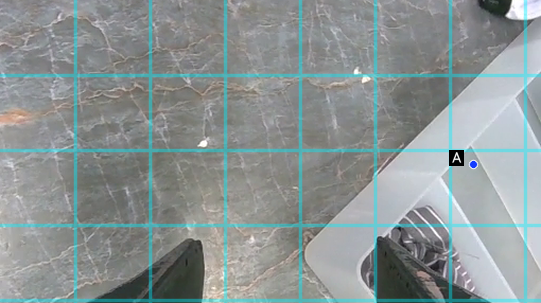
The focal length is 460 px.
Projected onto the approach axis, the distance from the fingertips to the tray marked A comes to 14.1 cm.
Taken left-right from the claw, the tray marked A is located 13.1 cm right.
